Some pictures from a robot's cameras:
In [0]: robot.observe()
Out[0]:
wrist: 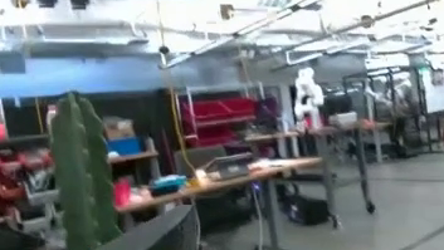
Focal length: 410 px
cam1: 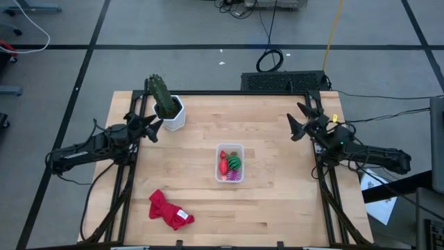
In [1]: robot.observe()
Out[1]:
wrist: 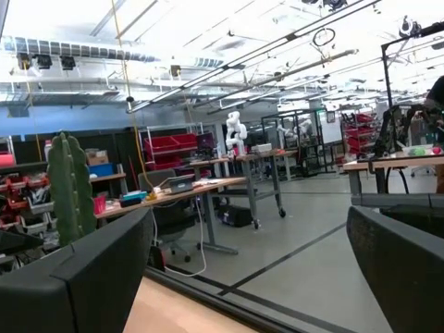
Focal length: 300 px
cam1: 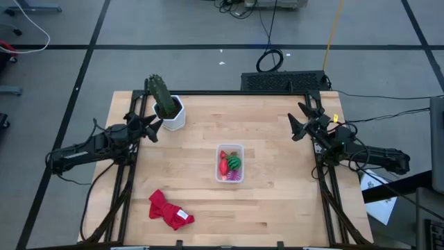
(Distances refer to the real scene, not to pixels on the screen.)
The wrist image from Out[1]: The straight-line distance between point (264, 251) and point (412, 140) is 1.8 m.
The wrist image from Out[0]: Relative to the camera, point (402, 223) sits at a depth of 3.6 m.
